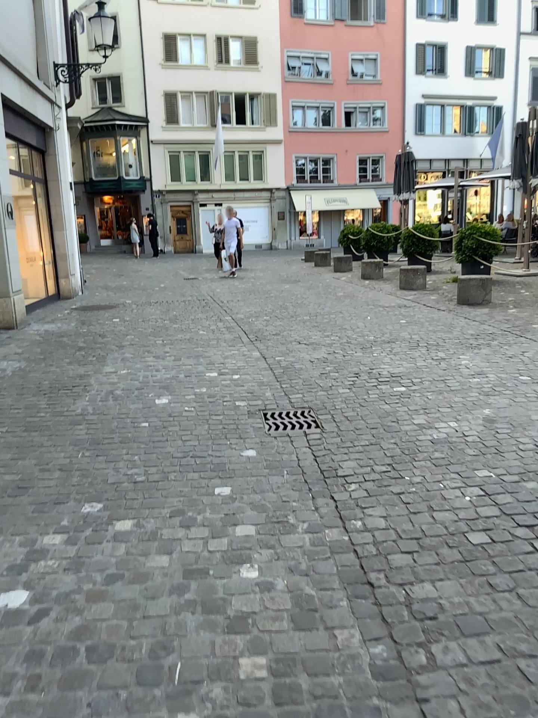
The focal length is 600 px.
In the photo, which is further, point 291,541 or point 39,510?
point 39,510

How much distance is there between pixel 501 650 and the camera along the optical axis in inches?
71.5

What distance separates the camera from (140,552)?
8.00 ft

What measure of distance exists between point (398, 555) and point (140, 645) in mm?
1045

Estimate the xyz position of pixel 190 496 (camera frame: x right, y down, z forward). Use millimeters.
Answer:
(-383, 719, 2951)

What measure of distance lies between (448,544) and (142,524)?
4.33 ft

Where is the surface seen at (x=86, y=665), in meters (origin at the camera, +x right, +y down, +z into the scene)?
(-0.54, 0.94, 1.79)

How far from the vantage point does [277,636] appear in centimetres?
191

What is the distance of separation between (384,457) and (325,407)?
1.01 m

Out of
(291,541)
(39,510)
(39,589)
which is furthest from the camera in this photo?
(39,510)

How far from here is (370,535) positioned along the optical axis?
8.27 feet

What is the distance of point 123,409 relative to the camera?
4.36 meters

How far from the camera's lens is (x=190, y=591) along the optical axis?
7.09ft

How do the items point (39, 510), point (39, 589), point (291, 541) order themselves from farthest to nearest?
point (39, 510)
point (291, 541)
point (39, 589)

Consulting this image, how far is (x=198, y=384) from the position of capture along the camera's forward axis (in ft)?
16.3

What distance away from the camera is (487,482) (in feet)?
9.69

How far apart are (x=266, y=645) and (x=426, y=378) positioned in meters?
3.33

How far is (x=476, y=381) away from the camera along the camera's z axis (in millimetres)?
4730

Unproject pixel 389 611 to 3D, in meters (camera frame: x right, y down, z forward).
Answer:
(0.41, 0.88, 2.03)

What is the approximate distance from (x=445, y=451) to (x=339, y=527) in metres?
1.06

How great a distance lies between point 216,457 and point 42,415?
1.54m
